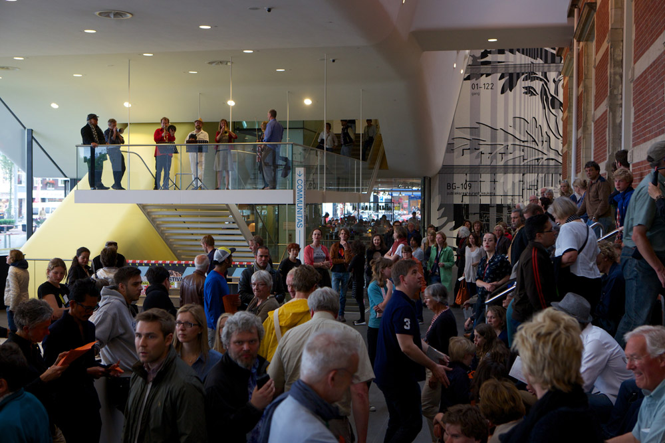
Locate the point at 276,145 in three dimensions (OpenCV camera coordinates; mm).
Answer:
(-1271, -1715, 14031)

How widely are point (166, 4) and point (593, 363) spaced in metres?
8.69

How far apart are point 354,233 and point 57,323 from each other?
20.8 meters

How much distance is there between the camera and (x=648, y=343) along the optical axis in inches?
128

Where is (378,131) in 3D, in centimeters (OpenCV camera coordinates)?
(179, -350, 2400)

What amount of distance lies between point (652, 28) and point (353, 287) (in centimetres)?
688

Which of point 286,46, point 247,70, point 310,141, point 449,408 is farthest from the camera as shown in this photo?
point 310,141

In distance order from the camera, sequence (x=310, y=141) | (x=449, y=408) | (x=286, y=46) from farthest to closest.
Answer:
(x=310, y=141) → (x=286, y=46) → (x=449, y=408)

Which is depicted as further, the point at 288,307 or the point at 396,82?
the point at 396,82

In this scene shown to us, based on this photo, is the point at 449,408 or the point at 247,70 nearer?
the point at 449,408

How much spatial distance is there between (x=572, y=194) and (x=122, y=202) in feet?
32.8

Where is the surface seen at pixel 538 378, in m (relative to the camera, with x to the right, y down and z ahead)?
(0.79, 0.61, 2.39)

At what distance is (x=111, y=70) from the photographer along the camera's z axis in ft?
50.8

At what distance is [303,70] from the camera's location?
1570cm

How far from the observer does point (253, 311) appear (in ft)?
20.4

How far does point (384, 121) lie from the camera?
19781mm

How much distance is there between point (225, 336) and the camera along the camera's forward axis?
3.56 m

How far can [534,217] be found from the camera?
560 centimetres

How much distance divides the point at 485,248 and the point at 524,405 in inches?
225

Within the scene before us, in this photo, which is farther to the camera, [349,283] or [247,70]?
[247,70]

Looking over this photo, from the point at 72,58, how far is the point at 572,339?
14.3 meters

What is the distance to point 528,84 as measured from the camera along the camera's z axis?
3058cm

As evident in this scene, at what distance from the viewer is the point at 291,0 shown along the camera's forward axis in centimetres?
1007
